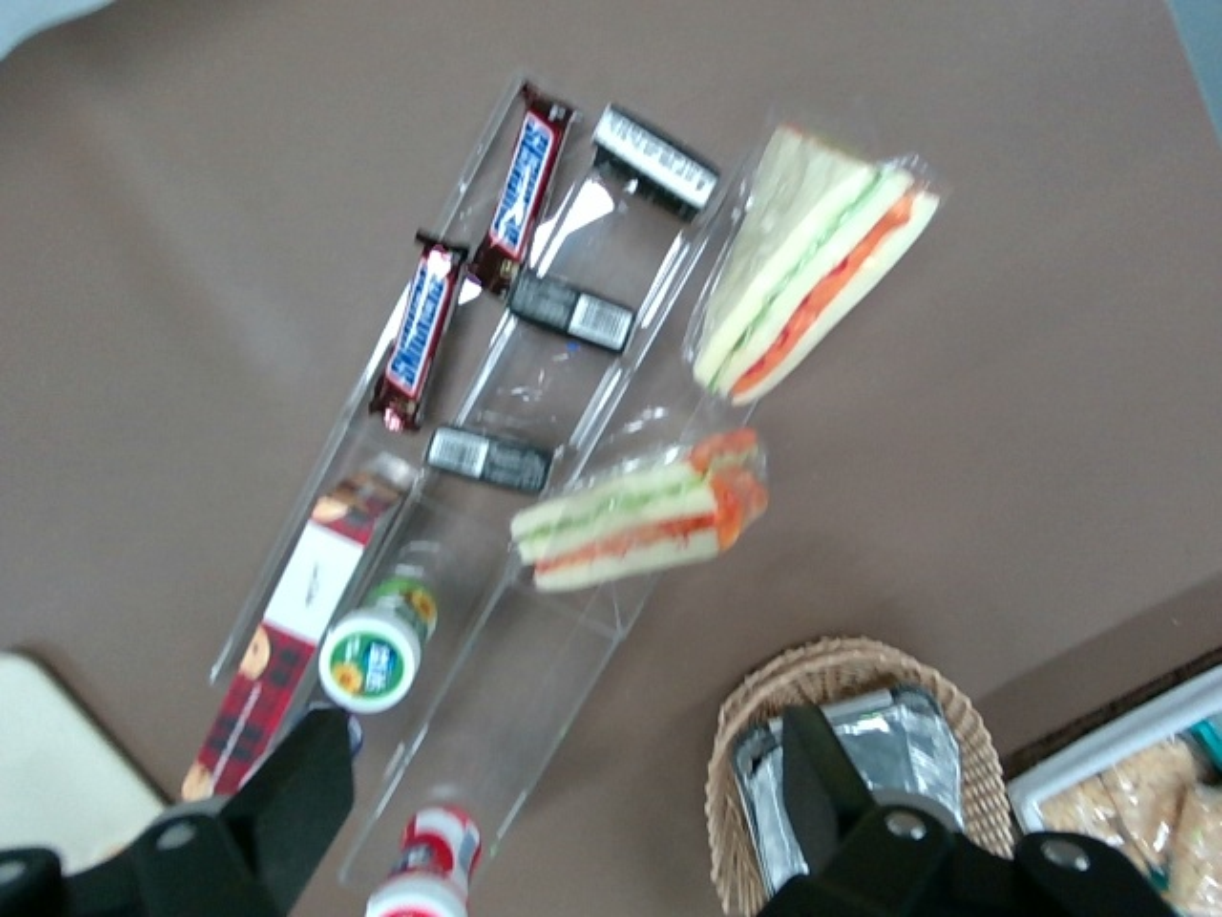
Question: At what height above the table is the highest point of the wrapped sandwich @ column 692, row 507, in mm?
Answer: around 253mm

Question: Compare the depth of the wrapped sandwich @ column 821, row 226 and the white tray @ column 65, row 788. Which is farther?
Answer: the white tray

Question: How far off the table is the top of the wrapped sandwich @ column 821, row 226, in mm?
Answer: around 252mm

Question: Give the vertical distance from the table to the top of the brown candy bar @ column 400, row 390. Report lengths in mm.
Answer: around 49mm

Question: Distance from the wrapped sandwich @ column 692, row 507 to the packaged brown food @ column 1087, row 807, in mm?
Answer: around 506mm

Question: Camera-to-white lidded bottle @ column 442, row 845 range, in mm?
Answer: around 428mm

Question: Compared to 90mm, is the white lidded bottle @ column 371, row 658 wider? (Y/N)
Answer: N

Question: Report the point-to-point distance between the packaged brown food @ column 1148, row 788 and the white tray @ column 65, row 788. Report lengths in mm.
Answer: around 889mm

